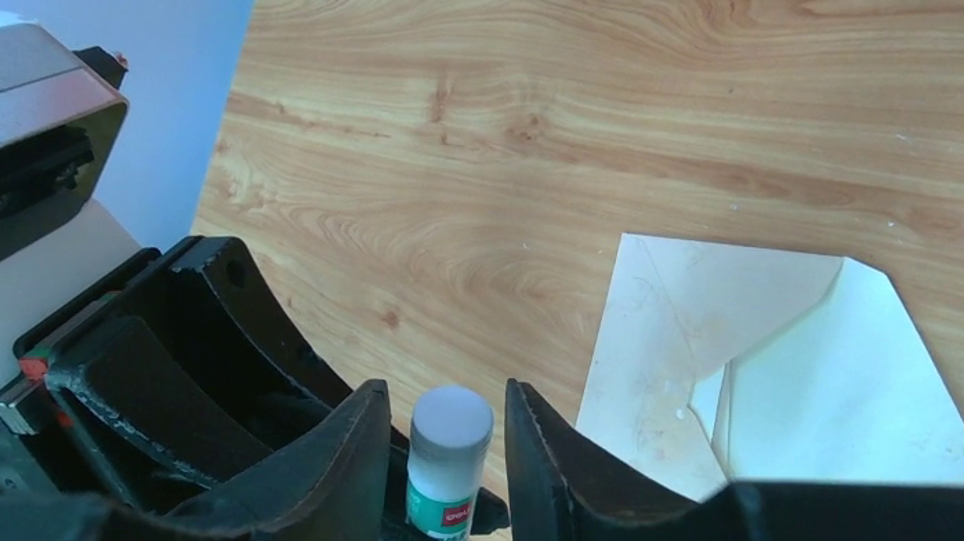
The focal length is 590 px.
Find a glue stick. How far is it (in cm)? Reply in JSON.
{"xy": [453, 413], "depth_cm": 14.9}
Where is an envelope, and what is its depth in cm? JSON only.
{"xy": [763, 380], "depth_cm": 29.1}
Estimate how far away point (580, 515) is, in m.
0.07
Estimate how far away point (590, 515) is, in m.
0.07
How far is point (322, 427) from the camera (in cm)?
11.0
